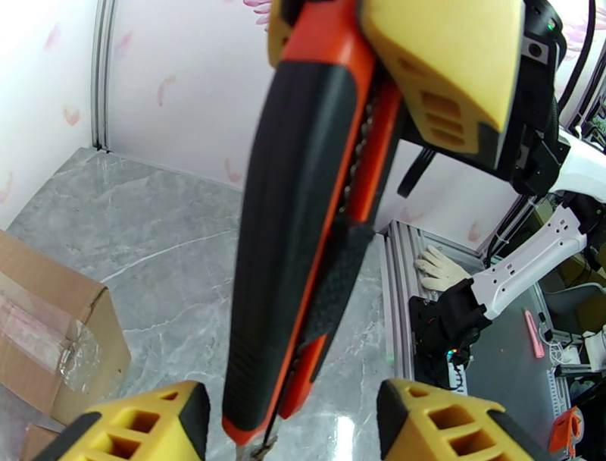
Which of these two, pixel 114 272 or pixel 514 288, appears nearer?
pixel 514 288

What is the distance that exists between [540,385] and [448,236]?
0.460m

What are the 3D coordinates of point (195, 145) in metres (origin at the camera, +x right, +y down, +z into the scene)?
(-0.218, -0.198, 0.645)

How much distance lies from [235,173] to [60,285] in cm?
51.0

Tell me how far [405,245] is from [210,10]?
62.3cm

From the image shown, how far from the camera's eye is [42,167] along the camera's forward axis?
1.492ft

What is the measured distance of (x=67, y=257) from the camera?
15.73 inches

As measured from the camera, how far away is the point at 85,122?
56.0 centimetres

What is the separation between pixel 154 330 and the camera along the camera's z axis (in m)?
0.383

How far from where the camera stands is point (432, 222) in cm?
71.7

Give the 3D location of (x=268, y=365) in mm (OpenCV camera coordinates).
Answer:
(-6, 27, 63)

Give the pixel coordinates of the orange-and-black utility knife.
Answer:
[319, 227]

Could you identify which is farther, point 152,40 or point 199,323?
point 152,40

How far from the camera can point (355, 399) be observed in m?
0.400

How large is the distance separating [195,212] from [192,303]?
0.187 meters

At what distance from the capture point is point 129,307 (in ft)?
1.279

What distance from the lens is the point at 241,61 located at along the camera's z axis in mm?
517

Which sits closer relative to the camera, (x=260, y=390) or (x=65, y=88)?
(x=260, y=390)
